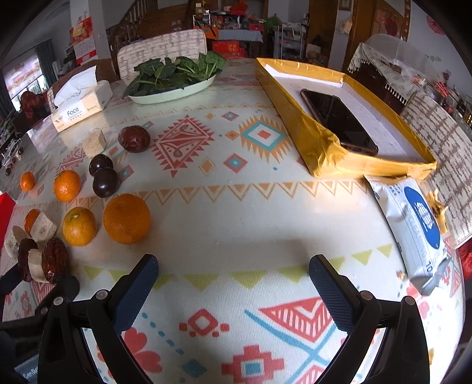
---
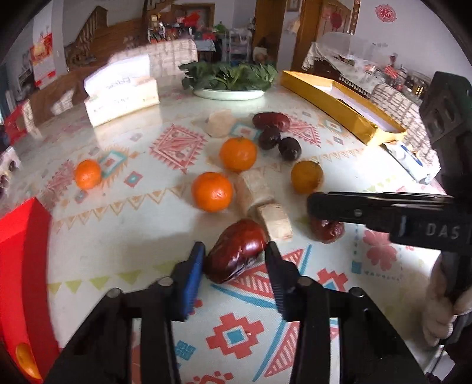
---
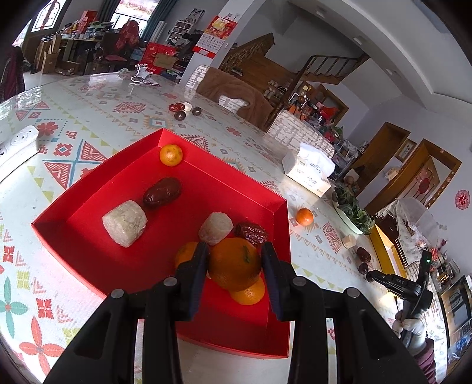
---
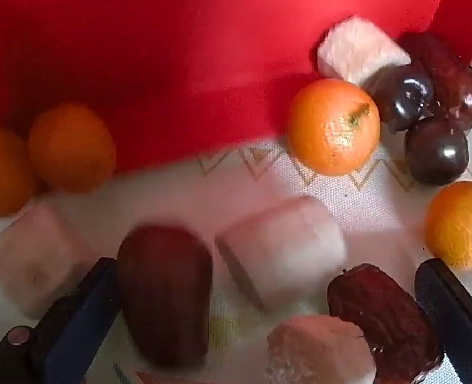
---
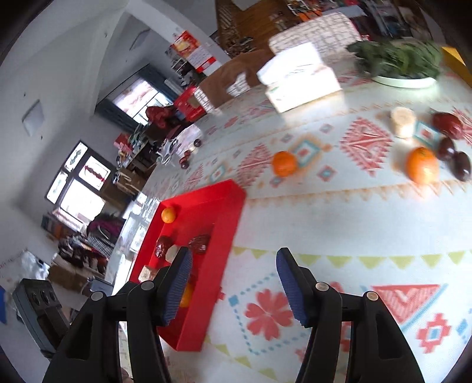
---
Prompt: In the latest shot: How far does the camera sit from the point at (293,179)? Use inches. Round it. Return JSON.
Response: {"estimate_in": 9}

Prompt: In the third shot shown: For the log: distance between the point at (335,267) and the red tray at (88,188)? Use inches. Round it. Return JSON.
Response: {"estimate_in": 16}

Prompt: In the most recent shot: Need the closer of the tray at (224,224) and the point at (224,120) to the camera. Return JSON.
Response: {"estimate": "tray at (224,224)"}

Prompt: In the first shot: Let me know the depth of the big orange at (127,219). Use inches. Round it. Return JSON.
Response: {"estimate_in": 4}

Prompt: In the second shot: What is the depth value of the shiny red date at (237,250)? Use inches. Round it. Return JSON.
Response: {"estimate_in": 4}

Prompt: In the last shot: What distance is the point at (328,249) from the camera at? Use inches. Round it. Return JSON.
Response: {"estimate_in": 6}

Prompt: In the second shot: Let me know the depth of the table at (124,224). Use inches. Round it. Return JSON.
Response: {"estimate_in": 5}

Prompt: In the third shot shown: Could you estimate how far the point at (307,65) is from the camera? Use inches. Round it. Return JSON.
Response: {"estimate_in": 121}

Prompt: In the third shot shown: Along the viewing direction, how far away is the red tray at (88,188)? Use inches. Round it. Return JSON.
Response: {"estimate_in": 6}

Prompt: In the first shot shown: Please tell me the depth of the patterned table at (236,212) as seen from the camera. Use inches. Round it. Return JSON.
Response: {"estimate_in": 5}

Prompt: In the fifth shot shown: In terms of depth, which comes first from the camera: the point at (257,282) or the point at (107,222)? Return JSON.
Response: {"estimate": "point at (257,282)"}

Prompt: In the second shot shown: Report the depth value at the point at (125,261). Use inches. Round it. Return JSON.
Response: {"estimate_in": 5}

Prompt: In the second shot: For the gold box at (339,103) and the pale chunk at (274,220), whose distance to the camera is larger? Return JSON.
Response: {"estimate": "gold box"}

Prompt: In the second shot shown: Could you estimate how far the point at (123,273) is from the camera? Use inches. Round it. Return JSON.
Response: {"estimate_in": 4}

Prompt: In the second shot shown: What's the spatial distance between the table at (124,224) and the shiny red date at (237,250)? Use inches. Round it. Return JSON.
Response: {"estimate_in": 4}

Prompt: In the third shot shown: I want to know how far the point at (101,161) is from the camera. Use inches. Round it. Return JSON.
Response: {"estimate_in": 8}

